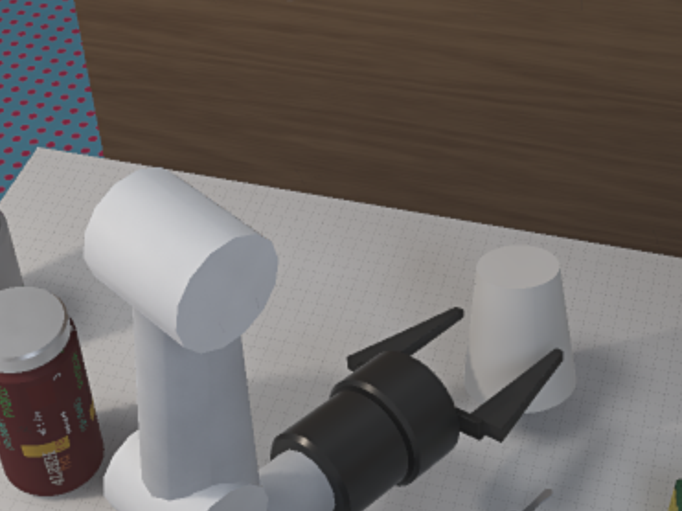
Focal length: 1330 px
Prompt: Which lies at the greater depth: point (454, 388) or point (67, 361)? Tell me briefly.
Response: Point (454, 388) is the more distant one.

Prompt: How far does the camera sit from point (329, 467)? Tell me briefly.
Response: That's 82.2 cm.

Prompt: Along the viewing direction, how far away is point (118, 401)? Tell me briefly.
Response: Maybe 103.8 cm.

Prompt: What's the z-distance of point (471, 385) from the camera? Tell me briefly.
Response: About 99.0 cm.

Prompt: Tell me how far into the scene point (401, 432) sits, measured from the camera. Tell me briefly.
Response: 85.8 cm or so.

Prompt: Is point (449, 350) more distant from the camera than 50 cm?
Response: yes

